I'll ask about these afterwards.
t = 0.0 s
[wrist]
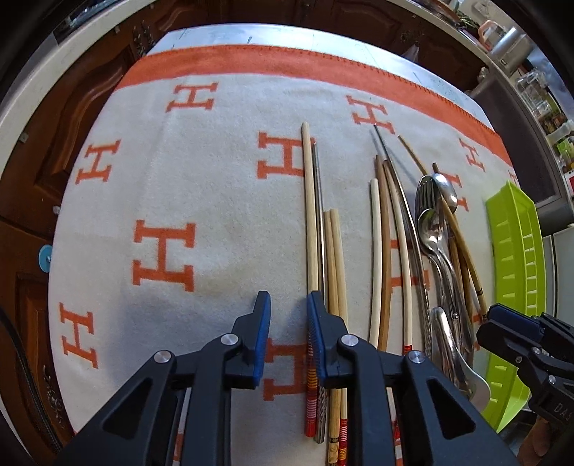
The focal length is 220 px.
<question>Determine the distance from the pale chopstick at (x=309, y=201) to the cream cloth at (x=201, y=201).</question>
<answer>Around 2.9 in.</answer>
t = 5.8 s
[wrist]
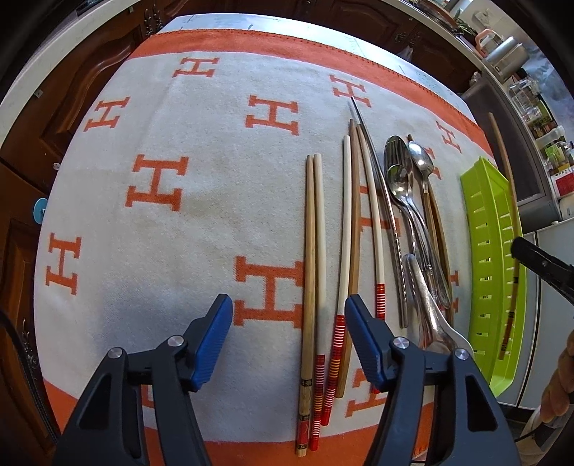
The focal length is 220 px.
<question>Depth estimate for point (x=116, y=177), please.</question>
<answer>Around 5.1 in.</answer>
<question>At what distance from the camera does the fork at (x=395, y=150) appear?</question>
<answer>Around 6.5 in.</answer>
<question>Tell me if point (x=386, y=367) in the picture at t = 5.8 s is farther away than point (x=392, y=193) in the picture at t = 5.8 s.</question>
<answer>No.</answer>
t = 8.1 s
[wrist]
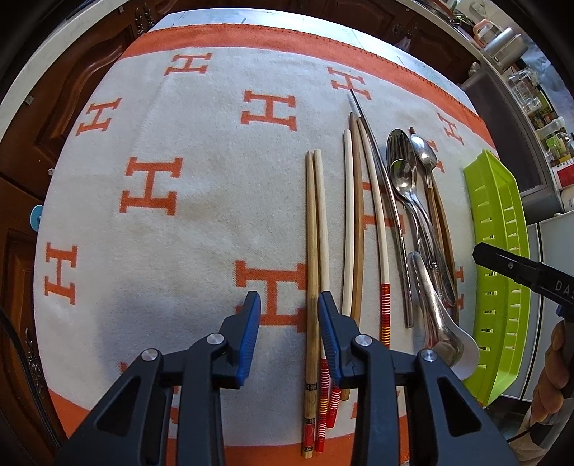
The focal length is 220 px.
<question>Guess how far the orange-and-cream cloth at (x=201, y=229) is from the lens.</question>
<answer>Around 5.3 in.</answer>
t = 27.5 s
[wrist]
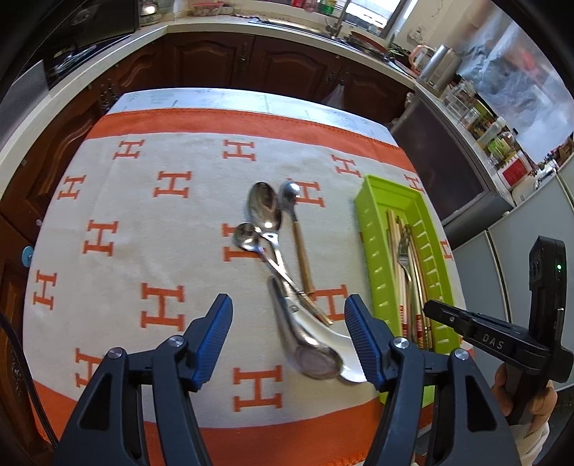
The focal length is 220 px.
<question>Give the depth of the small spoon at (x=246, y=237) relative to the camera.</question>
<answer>Around 9.0 in.</answer>
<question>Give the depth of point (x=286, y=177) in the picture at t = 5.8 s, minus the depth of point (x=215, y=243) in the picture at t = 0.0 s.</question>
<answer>1.0 in.</answer>
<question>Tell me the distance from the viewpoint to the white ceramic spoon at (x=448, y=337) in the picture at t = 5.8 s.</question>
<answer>Around 5.1 in.</answer>
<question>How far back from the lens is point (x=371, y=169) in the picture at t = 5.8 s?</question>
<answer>Around 6.8 in.</answer>
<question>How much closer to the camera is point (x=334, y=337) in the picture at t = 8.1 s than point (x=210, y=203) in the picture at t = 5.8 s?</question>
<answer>2.4 in.</answer>
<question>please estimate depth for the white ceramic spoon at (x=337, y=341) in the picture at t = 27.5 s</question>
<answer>Around 8.1 in.</answer>
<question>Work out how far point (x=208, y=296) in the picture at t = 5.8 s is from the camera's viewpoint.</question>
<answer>Around 5.2 in.</answer>
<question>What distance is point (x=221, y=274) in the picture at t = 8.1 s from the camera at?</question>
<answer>Around 5.2 in.</answer>
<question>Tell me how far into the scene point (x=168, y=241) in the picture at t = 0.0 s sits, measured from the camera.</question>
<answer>Around 5.1 in.</answer>
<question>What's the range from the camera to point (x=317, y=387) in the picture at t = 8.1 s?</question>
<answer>Around 5.0 in.</answer>
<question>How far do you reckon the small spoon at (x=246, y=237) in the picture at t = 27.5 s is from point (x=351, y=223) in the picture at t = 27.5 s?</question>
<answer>Around 5.6 in.</answer>
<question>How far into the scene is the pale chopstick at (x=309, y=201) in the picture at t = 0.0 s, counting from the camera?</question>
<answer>Around 5.8 in.</answer>
